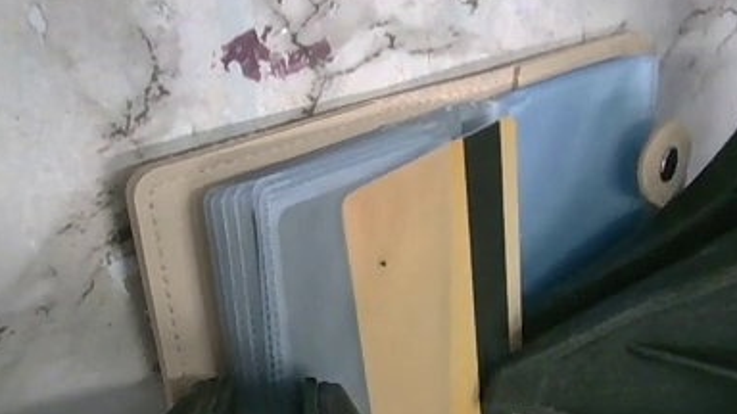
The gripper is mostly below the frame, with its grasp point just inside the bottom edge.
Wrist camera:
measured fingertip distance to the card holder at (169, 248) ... 3.6 cm.
